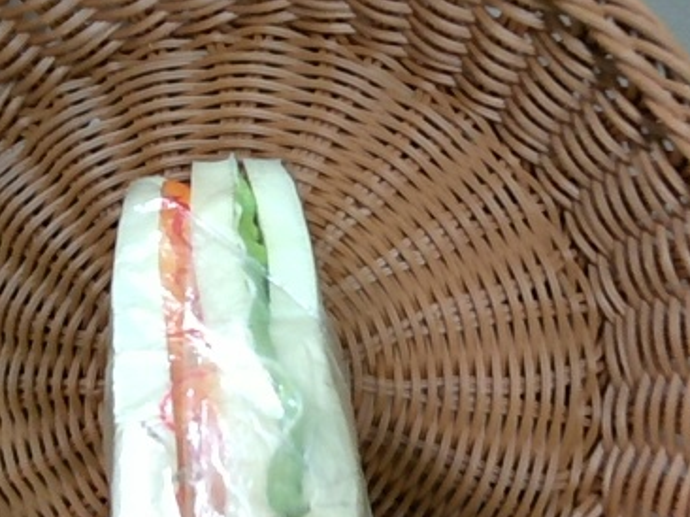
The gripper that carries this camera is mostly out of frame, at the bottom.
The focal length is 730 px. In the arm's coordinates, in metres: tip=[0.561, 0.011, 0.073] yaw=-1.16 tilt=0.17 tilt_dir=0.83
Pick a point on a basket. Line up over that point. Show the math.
Basket: at (574, 191)
Where the gripper would land: (277, 509)
Offset right in the picture ≈ 0.079 m
Offset up in the picture ≈ 0.075 m
Picture right, in the arm's axes = (cos(yaw), sin(yaw)) = (cos(-1.16), sin(-1.16)) = (0.399, -0.917)
Picture up, in the arm's axes = (-sin(yaw), cos(yaw)) = (0.917, 0.399)
Move = offset right × picture right + offset up × picture up = 0.079 × (0.399, -0.917) + 0.075 × (0.917, 0.399) = (0.100, -0.043) m
Target = tip + move = (0.561, 0.011) + (0.100, -0.043) = (0.661, -0.032) m
Length of the move = √(0.100² + (-0.043)²) = 0.109 m
Lined up before the move (within 0.02 m)? 0.109 ≥ 0.02, so no
